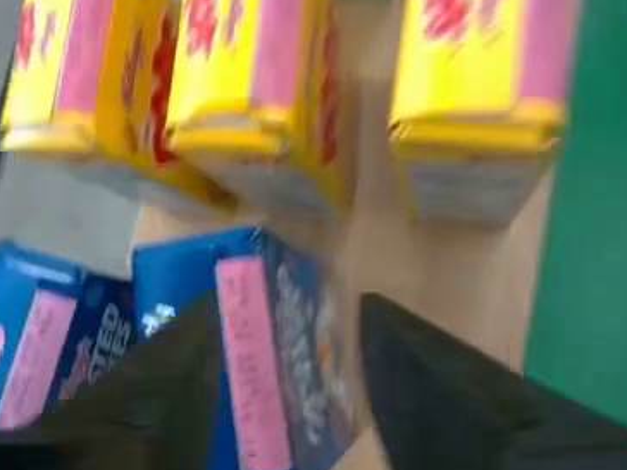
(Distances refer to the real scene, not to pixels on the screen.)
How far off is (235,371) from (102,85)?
101 millimetres

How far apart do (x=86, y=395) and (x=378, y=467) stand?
0.684ft

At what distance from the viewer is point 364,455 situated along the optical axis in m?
0.250

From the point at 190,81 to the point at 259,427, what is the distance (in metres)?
0.096

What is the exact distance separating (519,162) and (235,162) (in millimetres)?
81

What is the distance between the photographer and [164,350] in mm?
77

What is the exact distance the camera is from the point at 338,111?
0.715 feet

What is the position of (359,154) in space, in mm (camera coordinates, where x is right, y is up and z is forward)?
(21, 39, 273)

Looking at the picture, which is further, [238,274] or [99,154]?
[99,154]

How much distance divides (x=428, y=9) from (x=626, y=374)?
0.979 ft

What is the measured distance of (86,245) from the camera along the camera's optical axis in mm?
1369

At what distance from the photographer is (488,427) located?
64 mm

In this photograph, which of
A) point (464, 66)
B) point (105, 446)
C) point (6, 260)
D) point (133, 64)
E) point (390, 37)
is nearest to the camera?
point (105, 446)

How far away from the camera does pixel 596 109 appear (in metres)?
0.384

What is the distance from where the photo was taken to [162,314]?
14.9 centimetres

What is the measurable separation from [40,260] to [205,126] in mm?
66

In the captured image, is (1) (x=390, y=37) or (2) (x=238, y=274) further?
(1) (x=390, y=37)

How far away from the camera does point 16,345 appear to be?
0.509 ft

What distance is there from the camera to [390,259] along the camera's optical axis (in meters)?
0.262

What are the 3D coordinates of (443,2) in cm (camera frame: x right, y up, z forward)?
(3.2, 5.9, 14.4)

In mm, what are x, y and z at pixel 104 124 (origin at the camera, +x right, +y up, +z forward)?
(-68, 36, 173)

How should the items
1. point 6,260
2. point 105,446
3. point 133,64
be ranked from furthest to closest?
point 133,64 > point 6,260 > point 105,446

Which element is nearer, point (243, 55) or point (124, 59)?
point (243, 55)
